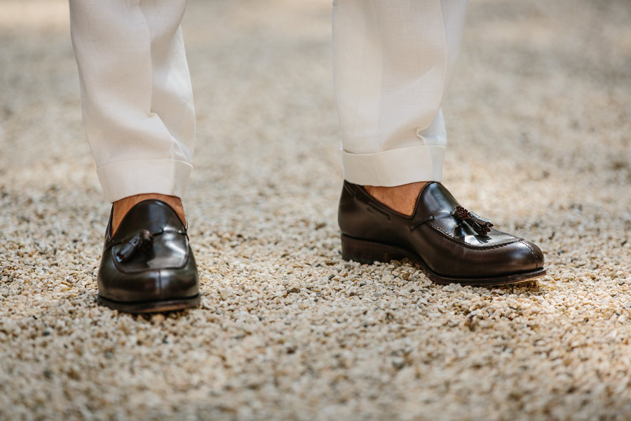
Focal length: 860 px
For a two-finger grasp, how wide is the polished leather shoe at x=435, y=238 (mm)? Reply in plain English.

108 millimetres wide.

how long is the leather tassel at x=473, y=220
I need it in mm. Reply in plain English.

My estimate is 47 millimetres.

Give the 3D distance separating the trouser cuff at x=395, y=166 and the shoe sole at x=402, y=253. I need it in mm. Reply in plain English.

116 millimetres or so.

How far do you reckon the leather tassel at x=473, y=220 is from the polished leather shoe at x=435, y=238 (mm)? Reply in plain English.

~50 millimetres

